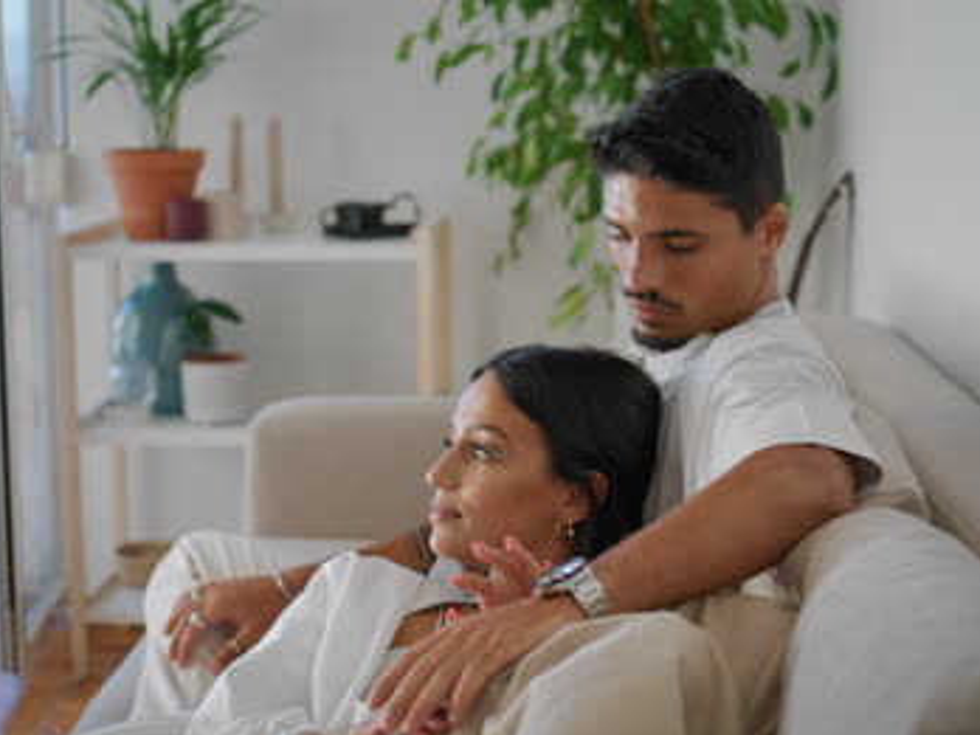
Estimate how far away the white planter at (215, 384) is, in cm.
296.7
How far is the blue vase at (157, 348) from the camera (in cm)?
300.2
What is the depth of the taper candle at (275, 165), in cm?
309.2
